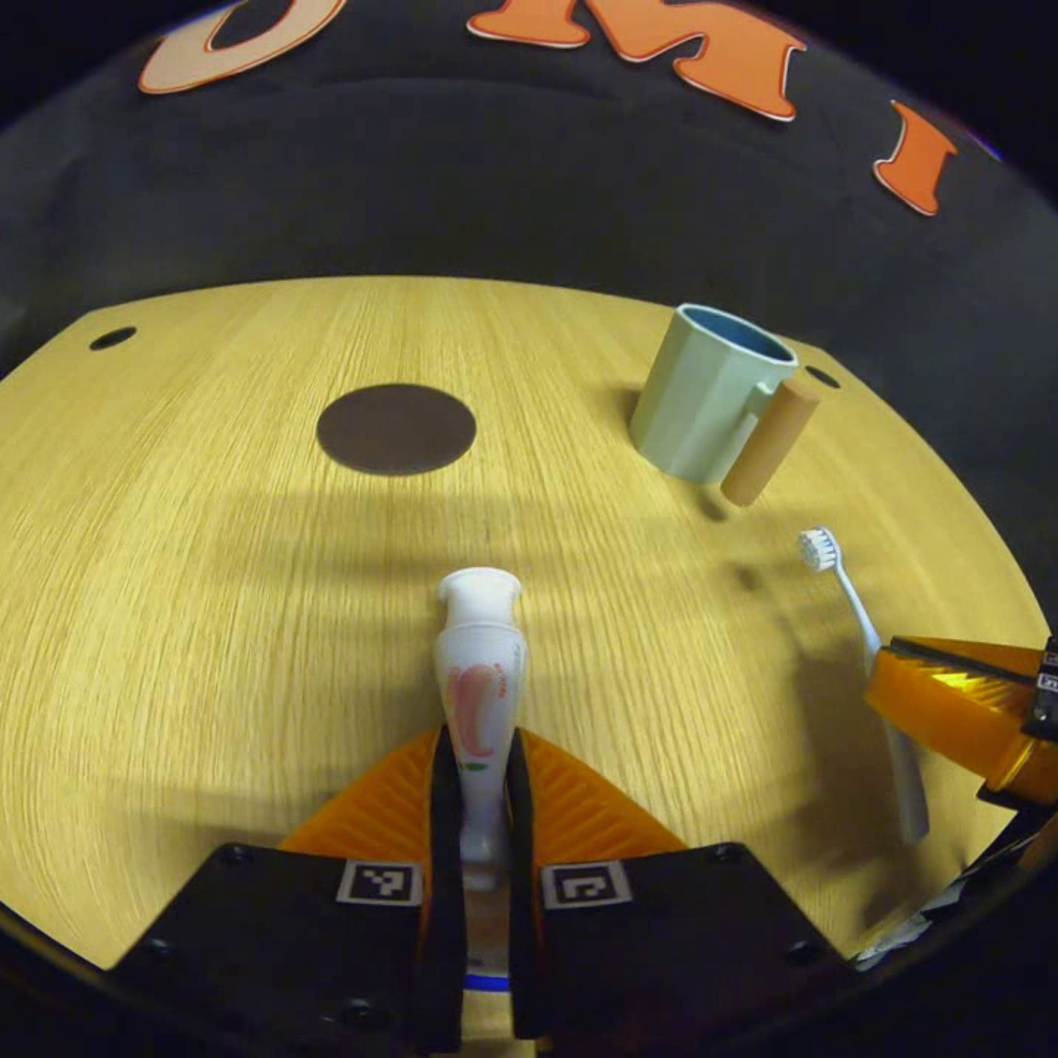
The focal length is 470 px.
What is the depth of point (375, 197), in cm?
38.4
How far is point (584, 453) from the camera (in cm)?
27.8
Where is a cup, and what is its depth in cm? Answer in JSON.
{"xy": [704, 391], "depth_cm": 21.7}
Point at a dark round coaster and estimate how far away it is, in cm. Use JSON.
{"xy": [396, 428], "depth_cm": 27.3}
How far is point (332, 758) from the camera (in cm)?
14.5
